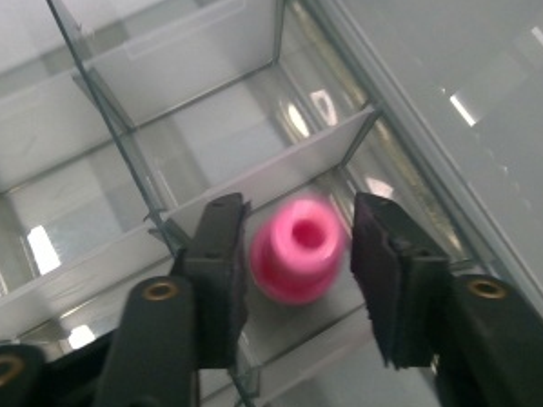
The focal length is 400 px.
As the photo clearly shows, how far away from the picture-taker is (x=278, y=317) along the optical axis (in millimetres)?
132

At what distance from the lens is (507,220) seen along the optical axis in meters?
0.141

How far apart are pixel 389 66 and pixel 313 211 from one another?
0.094m

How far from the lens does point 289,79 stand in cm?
15.2

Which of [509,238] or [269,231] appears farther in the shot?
[509,238]

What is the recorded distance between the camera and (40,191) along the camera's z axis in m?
0.139

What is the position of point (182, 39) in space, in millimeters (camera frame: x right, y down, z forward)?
(-26, -49, 116)

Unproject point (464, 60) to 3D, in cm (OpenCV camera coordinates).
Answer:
(7.6, -5.6, 15.6)

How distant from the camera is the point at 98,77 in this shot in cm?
11.1

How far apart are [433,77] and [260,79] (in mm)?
67

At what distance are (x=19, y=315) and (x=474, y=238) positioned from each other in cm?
14.5

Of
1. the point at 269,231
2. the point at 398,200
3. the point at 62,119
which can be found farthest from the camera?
the point at 398,200

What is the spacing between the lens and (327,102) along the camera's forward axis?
151mm

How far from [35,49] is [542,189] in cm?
20.0

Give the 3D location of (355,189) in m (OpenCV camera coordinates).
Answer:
(0.030, -0.005, 0.141)

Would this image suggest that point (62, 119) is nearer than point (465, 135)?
Yes

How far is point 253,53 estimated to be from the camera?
0.140 m

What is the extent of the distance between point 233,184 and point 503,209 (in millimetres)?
106

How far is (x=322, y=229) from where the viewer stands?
0.087 meters

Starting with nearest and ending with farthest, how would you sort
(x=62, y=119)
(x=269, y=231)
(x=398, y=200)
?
1. (x=269, y=231)
2. (x=62, y=119)
3. (x=398, y=200)

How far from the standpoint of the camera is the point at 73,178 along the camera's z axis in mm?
140

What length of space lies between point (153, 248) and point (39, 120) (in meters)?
0.052
